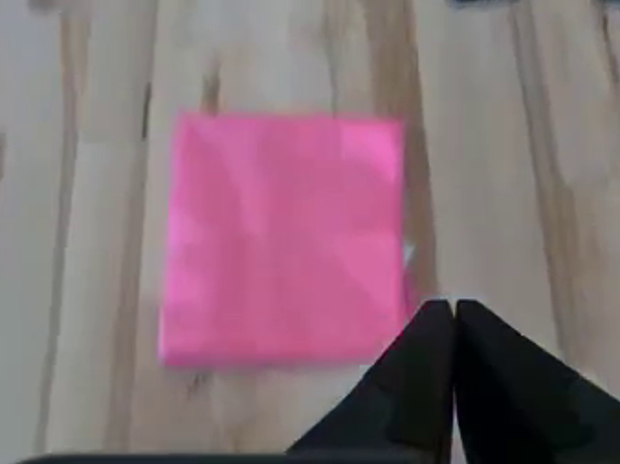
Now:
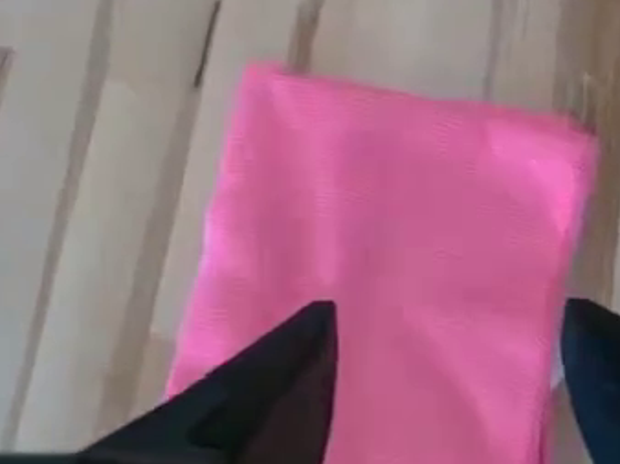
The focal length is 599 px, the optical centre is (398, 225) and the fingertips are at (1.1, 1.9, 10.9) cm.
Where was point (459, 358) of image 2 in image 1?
[348, 261]
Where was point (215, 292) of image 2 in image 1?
[183, 255]
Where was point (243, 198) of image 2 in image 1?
[191, 196]
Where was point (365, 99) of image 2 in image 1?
[260, 127]
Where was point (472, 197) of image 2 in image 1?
[337, 170]
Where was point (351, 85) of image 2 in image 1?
[249, 120]
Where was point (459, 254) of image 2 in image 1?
[336, 202]
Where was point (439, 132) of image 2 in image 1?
[310, 139]
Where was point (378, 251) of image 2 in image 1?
[286, 210]
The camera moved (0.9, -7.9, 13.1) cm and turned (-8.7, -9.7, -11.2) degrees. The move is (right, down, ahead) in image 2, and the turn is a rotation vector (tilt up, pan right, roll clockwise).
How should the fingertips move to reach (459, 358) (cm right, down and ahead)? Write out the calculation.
In image 1: (348, 261)
Lens distortion: small
Corrected for the turn = (348, 261) rotated by (8.7, 9.7, 11.2) degrees = (452, 170)
Shift in y = 170 - 358 = -188 px
Pixels from centre = 170 - 225 = -55 px
Depth = (focal length * move down - pixels from centre * move ahead) / shift = (599 * (-7.9) - (-55) * 13.1) / (-188) = (-4732.1 - (-720.5)) / (-188) = -4011.6 / (-188) = 21.3 cm
Right of the camera = (x - centre x) * depth / focal length = (459 - 398) * 21.3 / 599 = 2.2 cm
Down from the camera = (y - centre y) * depth / focal length = (358 - 225) * 21.3 / 599 = 4.7 cm
Offset = (right, down, depth) - fingertips = (2.2, 4.7, 21.3) - (1.1, 1.9, 10.9) = (1.1, 2.8, 10.4) cm
Would the fingertips close on that exact spot? no
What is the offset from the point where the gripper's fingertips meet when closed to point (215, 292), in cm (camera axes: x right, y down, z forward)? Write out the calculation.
In image 1: (183, 255)
Lens distortion: small
Corrected for the turn = (183, 255) rotated by (8.7, 9.7, 11.2) degrees = (297, 134)
Shift in y = 134 - 292 = -158 px
Pixels from centre = 134 - 225 = -91 px
Depth = (focal length * move down - pixels from centre * move ahead) / shift = (599 * (-7.9) - (-91) * 13.1) / (-158) = (-4732.1 - (-1192.1)) / (-158) = -3540 / (-158) = 22.4 cm
Right of the camera = (x - centre x) * depth / focal length = (215 - 398) * 22.4 / 599 = -6.8 cm
Down from the camera = (y - centre y) * depth / focal length = (292 - 225) * 22.4 / 599 = 2.5 cm
Offset = (right, down, depth) - fingertips = (-6.8, 2.5, 22.4) - (1.1, 1.9, 10.9) = (-7.9, 0.6, 11.5) cm
Would the fingertips close on that exact spot? no
